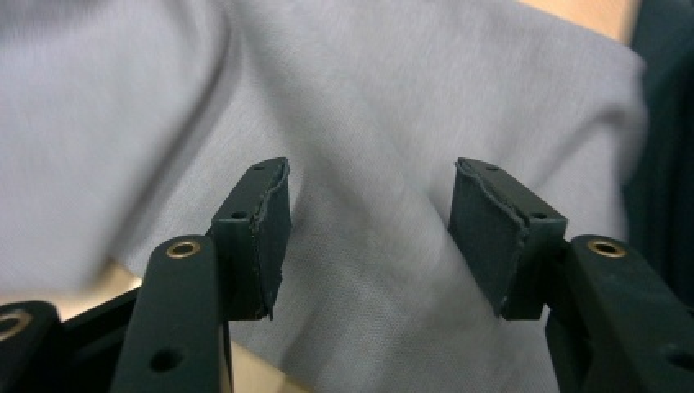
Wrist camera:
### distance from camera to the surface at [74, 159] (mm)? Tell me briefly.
The surface at [74, 159] is at a depth of 147 millimetres.

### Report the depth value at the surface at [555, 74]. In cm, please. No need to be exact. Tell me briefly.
Looking through the camera, the surface at [555, 74] is about 17 centimetres away.

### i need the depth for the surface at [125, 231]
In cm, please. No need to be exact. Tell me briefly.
The surface at [125, 231] appears at a camera distance of 15 centimetres.

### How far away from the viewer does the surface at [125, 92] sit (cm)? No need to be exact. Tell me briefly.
Along the camera's viewing axis, the surface at [125, 92] is 15 centimetres out.

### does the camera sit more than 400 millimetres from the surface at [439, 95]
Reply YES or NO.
NO

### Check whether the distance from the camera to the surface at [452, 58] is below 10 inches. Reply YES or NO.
YES

